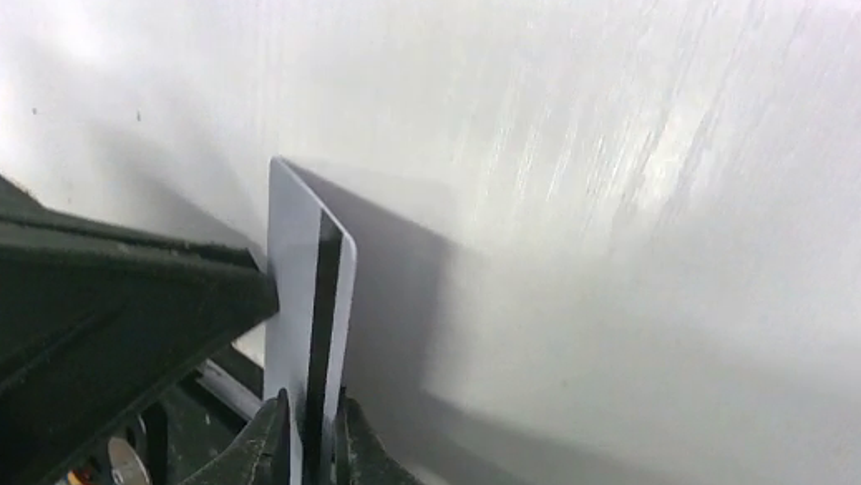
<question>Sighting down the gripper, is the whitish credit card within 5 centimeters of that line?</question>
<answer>yes</answer>
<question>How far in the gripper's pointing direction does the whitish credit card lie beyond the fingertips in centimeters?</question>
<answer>2.4 centimeters</answer>
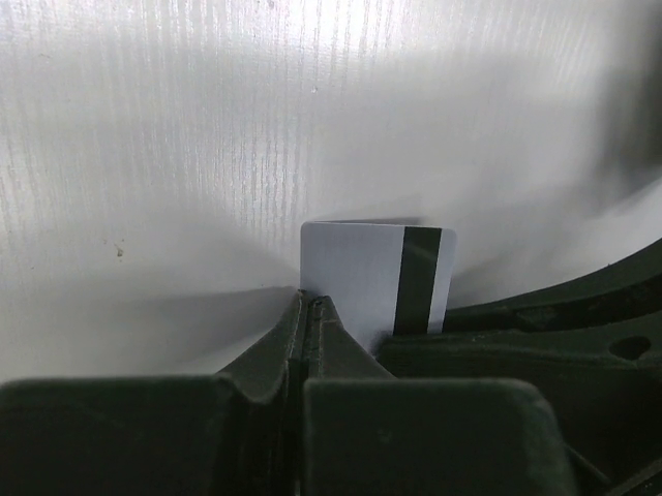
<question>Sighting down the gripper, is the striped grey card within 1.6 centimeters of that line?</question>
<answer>no</answer>
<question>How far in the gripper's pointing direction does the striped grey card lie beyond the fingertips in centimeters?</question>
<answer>0.8 centimeters</answer>
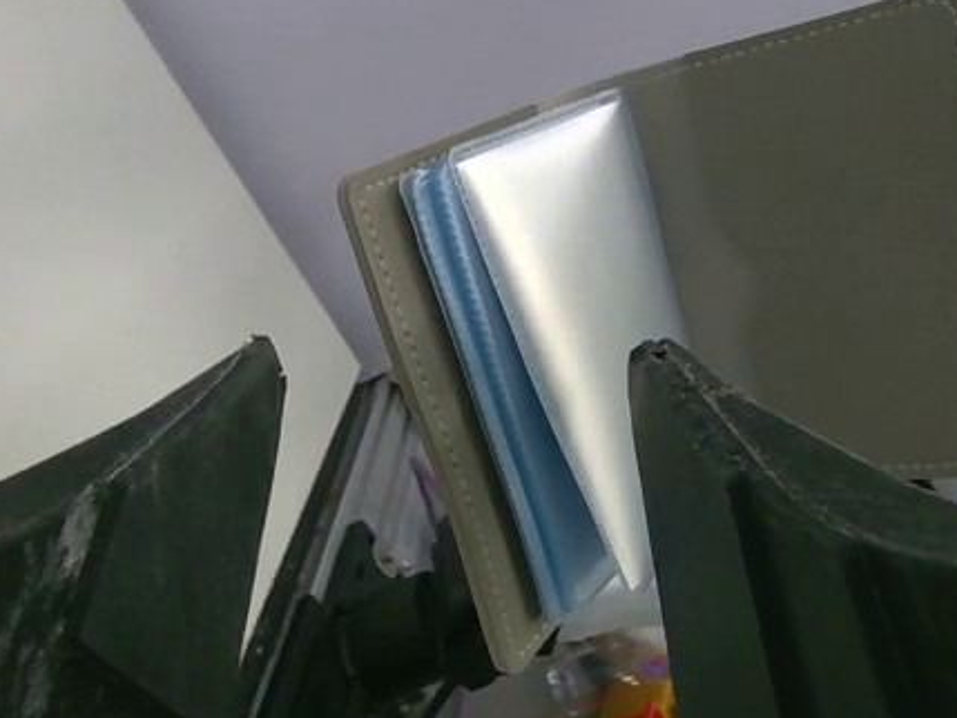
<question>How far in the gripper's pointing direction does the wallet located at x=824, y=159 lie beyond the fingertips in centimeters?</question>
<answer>4.4 centimeters</answer>
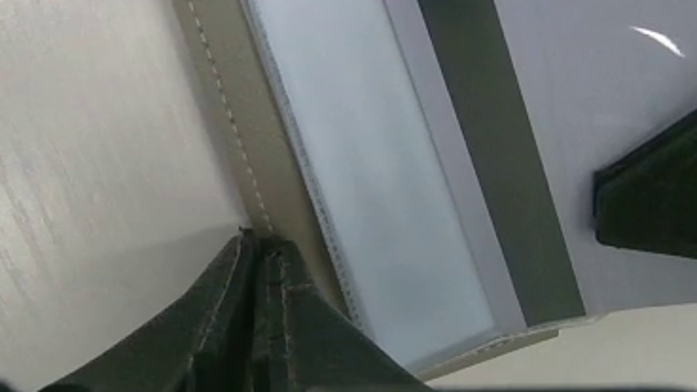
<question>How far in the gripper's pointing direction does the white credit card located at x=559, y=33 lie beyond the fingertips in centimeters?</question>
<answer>2.4 centimeters</answer>
